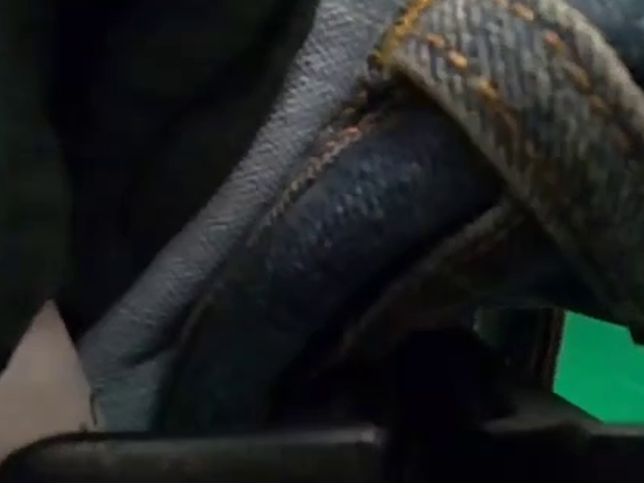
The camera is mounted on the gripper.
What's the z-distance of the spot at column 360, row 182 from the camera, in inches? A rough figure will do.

3 in

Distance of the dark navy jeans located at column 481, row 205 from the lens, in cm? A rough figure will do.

7 cm

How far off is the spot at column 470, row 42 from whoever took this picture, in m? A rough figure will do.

0.06 m

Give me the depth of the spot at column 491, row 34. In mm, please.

60 mm

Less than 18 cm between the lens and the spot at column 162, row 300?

yes

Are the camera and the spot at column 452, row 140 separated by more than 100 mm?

no

